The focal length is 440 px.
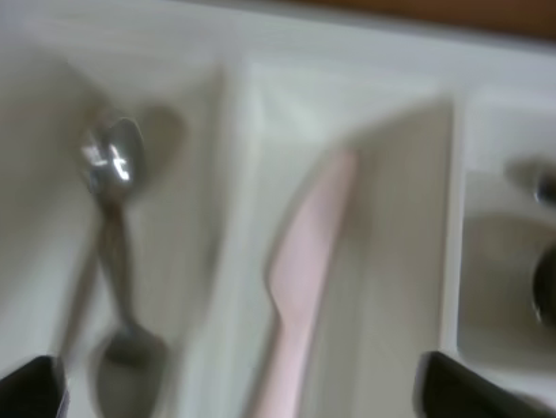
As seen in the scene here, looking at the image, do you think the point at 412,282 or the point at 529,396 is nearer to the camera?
the point at 412,282

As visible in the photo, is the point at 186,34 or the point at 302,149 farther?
the point at 302,149

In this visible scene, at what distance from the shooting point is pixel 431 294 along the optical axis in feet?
0.531

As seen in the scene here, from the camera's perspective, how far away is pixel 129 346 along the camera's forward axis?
0.188 m

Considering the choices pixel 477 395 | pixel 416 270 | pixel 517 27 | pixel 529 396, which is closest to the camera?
pixel 477 395

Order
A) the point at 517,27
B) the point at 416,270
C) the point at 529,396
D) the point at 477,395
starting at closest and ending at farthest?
the point at 477,395, the point at 416,270, the point at 529,396, the point at 517,27

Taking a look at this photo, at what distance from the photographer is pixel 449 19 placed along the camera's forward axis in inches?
9.35

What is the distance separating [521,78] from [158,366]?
19.0 cm

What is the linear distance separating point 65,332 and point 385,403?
0.138 metres

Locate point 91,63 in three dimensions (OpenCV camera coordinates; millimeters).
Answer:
(-77, -60, 177)

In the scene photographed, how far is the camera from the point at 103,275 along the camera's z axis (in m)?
0.194

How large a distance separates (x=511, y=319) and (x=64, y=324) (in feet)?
0.662

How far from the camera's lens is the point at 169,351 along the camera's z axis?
0.188 meters

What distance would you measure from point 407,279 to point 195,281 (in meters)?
0.090

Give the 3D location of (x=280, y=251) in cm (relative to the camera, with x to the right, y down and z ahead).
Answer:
(0.1, 1.9, 20.4)

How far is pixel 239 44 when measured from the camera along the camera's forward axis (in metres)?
0.173

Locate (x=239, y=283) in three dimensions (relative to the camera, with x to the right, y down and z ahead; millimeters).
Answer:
(-18, 34, 198)

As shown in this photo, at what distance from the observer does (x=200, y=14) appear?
174 millimetres

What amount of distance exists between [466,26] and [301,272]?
0.508 feet

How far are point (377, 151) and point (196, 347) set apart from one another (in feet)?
0.385

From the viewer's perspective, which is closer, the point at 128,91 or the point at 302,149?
the point at 128,91

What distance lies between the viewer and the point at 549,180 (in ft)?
0.721

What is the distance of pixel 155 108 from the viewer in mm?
192
